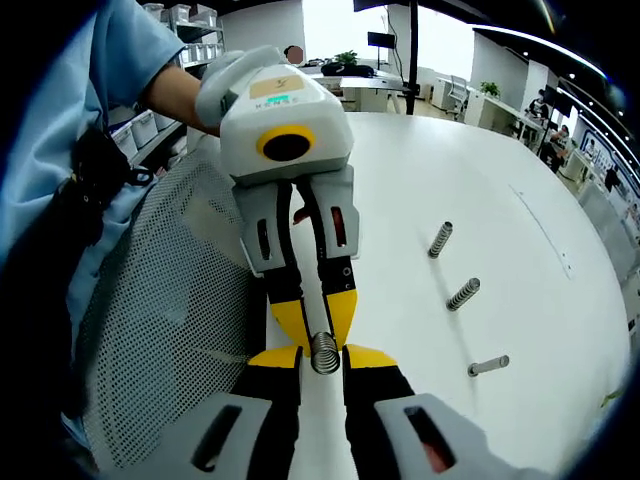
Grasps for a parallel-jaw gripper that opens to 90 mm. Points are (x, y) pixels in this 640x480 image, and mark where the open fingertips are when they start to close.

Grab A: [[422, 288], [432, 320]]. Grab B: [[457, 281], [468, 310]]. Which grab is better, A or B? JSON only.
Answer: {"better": "B", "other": "misses"}

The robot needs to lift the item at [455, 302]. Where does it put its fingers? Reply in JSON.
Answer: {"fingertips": [[451, 281], [473, 310]]}

